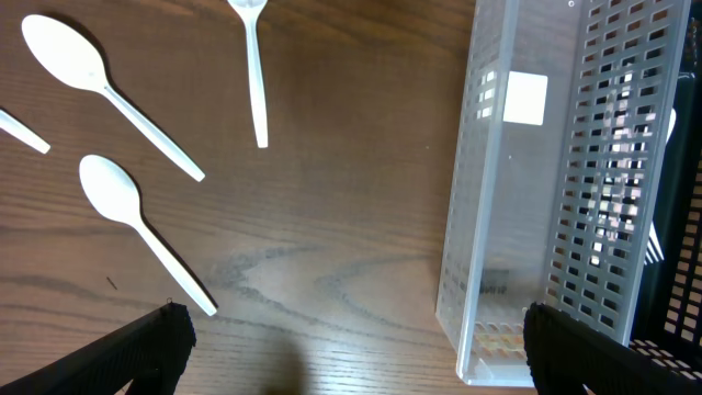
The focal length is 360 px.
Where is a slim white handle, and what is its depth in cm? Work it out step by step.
Location: (147, 127)
Edge pixels: (105, 88), (202, 179)
Apparent size = sqrt((202 - 105)^2 + (179 - 88)^2) = 133 px
Real size: about 10.4 cm
Distance from the camera = focal length * real size / apparent size = 360 * 10.4 / 133 = 28.2 cm
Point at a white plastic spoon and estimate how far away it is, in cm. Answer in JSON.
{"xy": [11, 125], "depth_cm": 28.1}
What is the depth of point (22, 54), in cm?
27.8
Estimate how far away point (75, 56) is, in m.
0.278
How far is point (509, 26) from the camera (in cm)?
23.2
